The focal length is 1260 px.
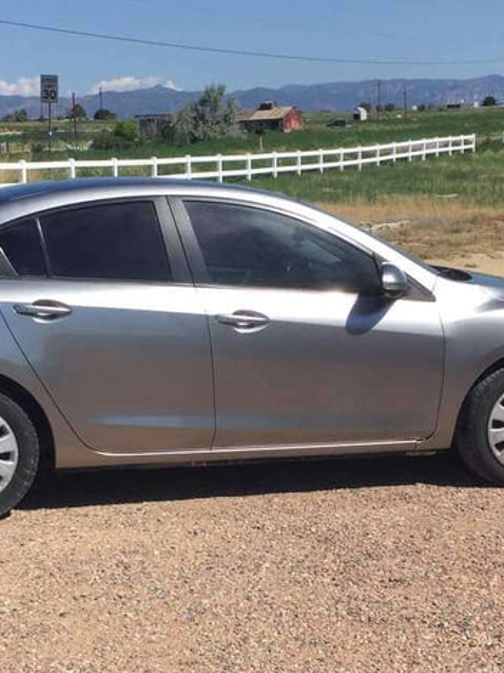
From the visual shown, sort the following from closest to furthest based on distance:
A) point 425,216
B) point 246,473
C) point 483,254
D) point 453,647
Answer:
point 453,647 → point 246,473 → point 483,254 → point 425,216

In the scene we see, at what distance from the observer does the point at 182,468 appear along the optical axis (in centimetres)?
665

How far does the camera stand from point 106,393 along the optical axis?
223 inches

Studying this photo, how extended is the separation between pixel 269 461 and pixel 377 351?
1.02 m

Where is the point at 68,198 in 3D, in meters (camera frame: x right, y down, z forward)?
(-0.85, -0.64, 5.88)

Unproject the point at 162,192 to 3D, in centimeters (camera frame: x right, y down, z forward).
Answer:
(-42, -67, 599)

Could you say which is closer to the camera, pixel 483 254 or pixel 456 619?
pixel 456 619

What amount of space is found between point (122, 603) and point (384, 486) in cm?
206

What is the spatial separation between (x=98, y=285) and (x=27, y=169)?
24792mm

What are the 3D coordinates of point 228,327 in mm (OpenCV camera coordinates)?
(-109, -41, 5803)

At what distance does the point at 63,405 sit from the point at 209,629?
62.1 inches

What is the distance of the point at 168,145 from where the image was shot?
69101 millimetres

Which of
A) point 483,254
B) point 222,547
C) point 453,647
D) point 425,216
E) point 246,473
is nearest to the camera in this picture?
point 453,647

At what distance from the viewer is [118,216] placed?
5875 millimetres

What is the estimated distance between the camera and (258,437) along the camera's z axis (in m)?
5.92

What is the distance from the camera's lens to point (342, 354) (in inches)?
235

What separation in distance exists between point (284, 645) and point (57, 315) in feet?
6.59

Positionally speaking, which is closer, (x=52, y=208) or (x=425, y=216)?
(x=52, y=208)

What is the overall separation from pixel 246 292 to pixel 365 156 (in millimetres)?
47649

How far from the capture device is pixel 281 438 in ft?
19.6

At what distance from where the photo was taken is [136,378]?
5.69 meters

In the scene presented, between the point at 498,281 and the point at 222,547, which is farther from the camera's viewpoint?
the point at 498,281

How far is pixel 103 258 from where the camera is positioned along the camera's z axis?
228 inches
